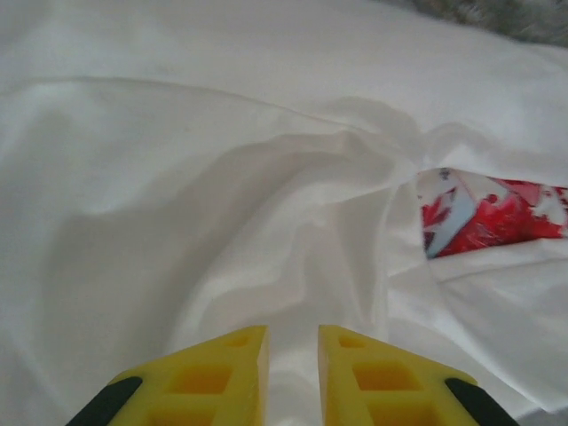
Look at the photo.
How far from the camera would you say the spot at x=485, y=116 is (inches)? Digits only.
7.4
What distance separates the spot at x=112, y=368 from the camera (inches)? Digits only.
5.4
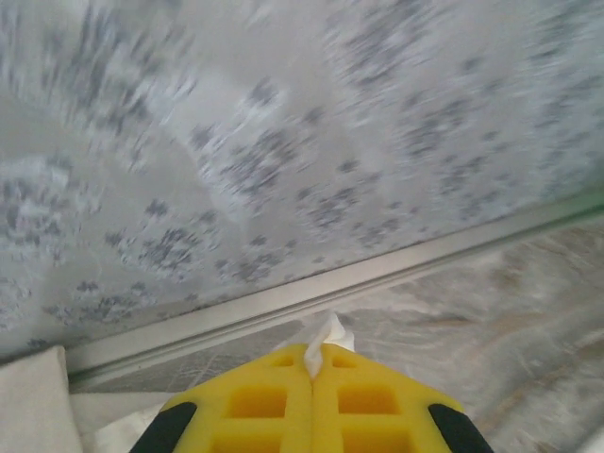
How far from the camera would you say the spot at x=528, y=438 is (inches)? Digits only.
11.6
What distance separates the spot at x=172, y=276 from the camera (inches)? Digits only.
10.5
